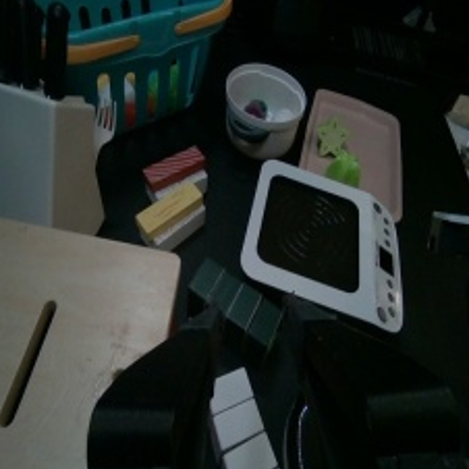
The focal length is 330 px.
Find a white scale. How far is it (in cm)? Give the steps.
Position in the image: (333, 245)
Edge pixels: (249, 215), (400, 269)
Span in pixels = √((400 − 249)² + (269 − 215)²) = 160 px
Actual span ≈ 18.9 cm
Distance = focal length × actual span ÷ span in pixels = 330 × 18.9 ÷ 160 = 39.0 cm
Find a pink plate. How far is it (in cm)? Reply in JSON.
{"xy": [364, 129], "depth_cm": 57.3}
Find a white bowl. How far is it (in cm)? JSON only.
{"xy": [264, 104], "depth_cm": 52.1}
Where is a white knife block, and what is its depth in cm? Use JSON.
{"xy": [32, 150], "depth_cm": 29.2}
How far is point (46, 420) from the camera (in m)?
0.183
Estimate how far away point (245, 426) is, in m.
0.266
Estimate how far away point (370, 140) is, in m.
0.562
